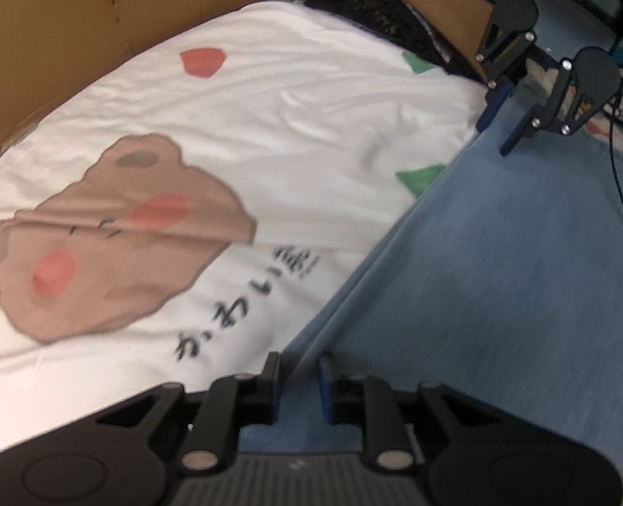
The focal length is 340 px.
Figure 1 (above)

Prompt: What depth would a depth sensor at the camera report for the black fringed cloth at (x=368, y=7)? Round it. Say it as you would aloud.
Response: thirty-seven centimetres

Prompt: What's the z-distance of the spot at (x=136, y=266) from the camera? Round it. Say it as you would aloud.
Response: eighteen centimetres

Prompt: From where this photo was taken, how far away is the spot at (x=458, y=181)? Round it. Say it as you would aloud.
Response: twenty-three centimetres

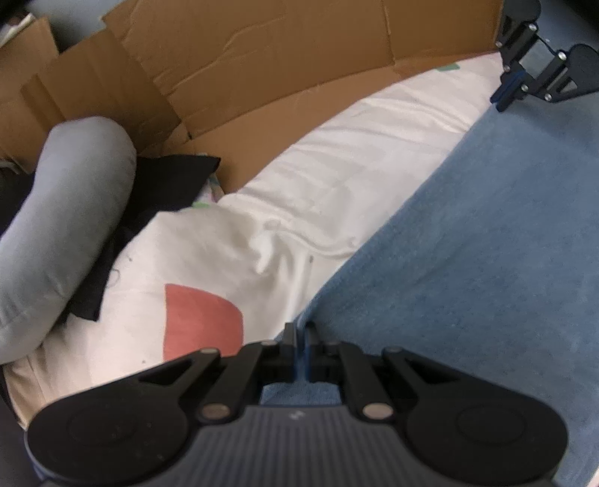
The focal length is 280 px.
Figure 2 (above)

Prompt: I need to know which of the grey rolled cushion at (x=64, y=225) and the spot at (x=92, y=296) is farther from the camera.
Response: the spot at (x=92, y=296)

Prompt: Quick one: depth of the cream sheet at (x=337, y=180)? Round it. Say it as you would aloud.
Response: twenty centimetres

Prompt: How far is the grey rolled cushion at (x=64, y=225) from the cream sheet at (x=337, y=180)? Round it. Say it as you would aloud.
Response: nineteen centimetres

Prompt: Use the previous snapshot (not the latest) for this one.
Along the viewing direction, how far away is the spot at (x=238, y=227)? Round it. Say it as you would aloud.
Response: twenty centimetres

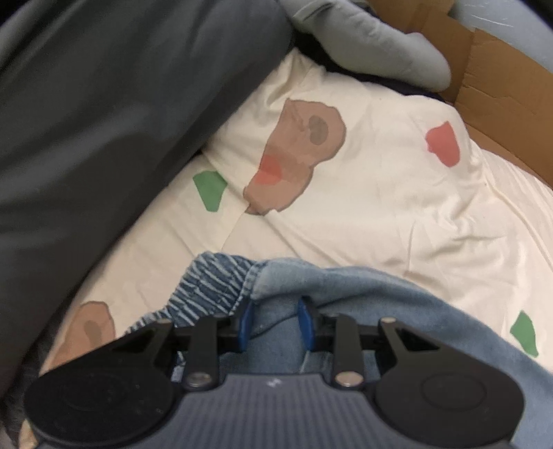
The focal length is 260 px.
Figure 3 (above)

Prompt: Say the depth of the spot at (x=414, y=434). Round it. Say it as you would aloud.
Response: four centimetres

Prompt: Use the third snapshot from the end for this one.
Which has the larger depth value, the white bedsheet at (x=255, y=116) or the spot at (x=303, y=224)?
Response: the white bedsheet at (x=255, y=116)

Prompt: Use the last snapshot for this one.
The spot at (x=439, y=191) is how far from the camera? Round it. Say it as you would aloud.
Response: twenty-three centimetres

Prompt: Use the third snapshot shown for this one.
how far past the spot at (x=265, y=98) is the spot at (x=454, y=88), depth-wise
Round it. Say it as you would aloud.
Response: eight centimetres

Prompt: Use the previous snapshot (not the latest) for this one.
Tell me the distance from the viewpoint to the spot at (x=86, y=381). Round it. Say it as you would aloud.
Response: thirteen centimetres

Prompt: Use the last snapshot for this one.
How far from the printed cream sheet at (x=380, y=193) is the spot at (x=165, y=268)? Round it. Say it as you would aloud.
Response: twenty-two centimetres

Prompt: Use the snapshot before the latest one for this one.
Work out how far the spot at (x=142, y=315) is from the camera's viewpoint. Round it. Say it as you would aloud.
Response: fourteen centimetres

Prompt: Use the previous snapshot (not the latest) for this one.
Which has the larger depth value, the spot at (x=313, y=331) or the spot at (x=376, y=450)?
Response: the spot at (x=313, y=331)

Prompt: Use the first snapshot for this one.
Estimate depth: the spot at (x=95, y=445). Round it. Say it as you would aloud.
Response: five centimetres

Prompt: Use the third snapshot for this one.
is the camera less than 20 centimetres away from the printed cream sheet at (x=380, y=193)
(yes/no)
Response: no

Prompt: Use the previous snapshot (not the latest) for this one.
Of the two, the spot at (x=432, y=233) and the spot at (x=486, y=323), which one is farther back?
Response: the spot at (x=432, y=233)

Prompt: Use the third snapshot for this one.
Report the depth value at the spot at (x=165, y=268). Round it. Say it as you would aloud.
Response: twenty-two centimetres

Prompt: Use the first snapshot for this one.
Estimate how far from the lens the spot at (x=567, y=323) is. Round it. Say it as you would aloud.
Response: eighteen centimetres

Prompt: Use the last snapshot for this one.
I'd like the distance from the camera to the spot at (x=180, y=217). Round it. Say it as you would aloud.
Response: twenty-four centimetres

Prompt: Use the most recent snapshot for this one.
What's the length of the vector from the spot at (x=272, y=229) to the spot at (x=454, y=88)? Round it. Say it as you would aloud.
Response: forty-six centimetres

